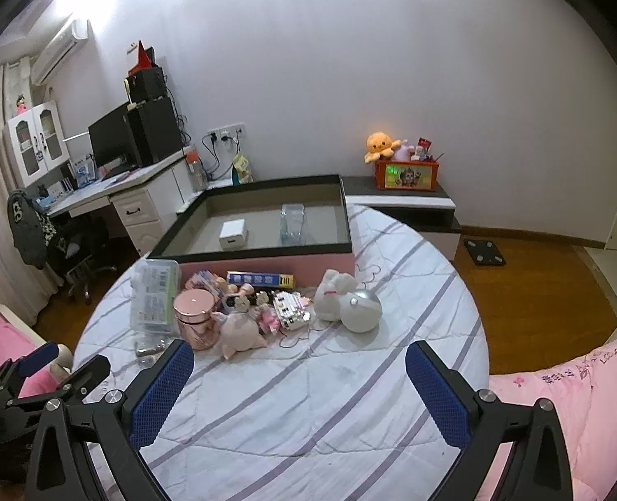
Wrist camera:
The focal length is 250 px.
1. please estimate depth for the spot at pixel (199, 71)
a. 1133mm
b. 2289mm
a
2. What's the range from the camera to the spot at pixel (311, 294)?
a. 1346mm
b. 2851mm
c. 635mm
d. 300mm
d
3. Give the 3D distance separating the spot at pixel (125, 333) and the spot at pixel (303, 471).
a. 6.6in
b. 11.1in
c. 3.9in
b
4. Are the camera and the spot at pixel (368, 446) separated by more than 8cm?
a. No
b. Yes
b
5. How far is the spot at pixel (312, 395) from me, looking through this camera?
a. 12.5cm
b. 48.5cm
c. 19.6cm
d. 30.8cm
c
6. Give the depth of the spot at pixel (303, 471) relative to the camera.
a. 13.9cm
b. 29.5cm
a
